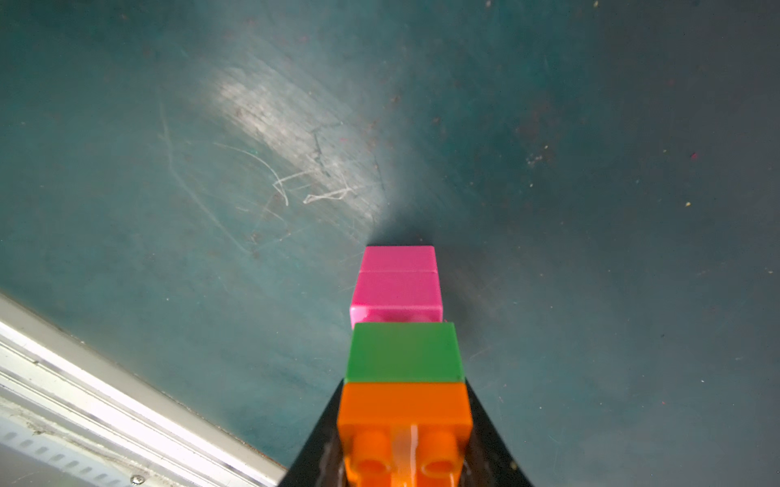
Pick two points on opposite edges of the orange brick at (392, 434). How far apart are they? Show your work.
Real span ≈ 3.3 cm
Edges: (339, 434), (469, 434)
Span in pixels = 469 - 339 = 130 px
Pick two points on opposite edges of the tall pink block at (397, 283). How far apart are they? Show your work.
Real span ≈ 3.2 cm
Edges: (355, 287), (439, 281)
Span in pixels = sqrt((439 - 355)^2 + (287 - 281)^2) = 84 px
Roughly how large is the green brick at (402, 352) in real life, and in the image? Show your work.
Real span ≈ 3.2 cm
Edges: (349, 352), (459, 352)
Span in pixels = 459 - 349 = 110 px
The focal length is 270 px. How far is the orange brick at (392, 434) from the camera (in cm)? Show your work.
Distance = focal length * real span / span in pixels = 270 * 3.3 / 130 = 6.9 cm
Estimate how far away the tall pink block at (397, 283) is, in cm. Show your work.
Distance = focal length * real span / span in pixels = 270 * 3.2 / 84 = 10.3 cm
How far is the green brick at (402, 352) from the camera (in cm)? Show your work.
Distance = focal length * real span / span in pixels = 270 * 3.2 / 110 = 7.9 cm
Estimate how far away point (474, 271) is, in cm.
13.4
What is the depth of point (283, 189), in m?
0.116
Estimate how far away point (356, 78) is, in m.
0.098
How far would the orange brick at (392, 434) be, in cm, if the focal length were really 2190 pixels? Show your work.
Distance = focal length * real span / span in pixels = 2190 * 3.3 / 130 = 55.6 cm
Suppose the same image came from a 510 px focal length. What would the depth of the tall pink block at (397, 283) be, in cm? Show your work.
Distance = focal length * real span / span in pixels = 510 * 3.2 / 84 = 19.4 cm
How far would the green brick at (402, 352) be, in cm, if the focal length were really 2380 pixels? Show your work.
Distance = focal length * real span / span in pixels = 2380 * 3.2 / 110 = 69.2 cm
